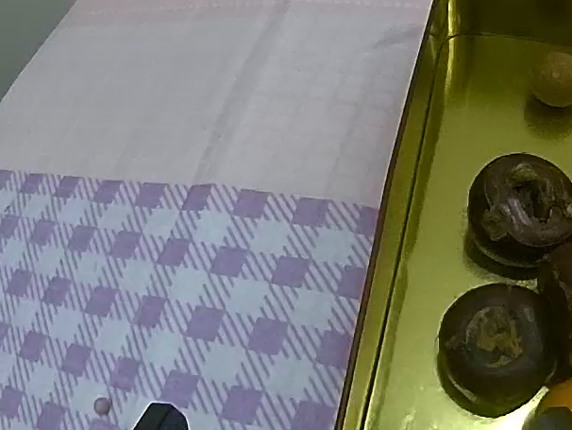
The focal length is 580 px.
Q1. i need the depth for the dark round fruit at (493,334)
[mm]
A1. 171

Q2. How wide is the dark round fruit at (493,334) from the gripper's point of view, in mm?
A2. 34

